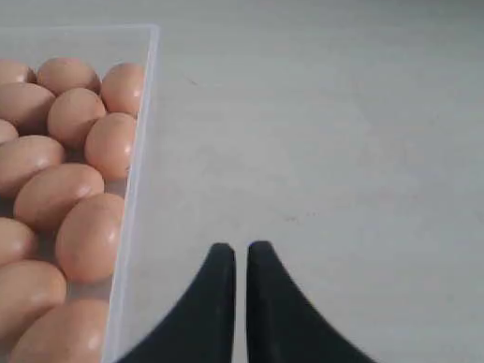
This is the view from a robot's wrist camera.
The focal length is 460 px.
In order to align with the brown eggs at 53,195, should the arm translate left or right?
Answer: Hmm, left.
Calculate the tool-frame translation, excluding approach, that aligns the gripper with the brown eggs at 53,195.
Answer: Go 11.6 cm to the left and 5.5 cm down.
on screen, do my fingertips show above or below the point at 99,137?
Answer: The fingertips appear below the point at 99,137 in the frame.
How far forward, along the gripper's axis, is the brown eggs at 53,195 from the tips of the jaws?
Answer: Looks like 16.3 cm.
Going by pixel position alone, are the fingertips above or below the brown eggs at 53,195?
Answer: The fingertips appear below the brown eggs at 53,195 in the photo.
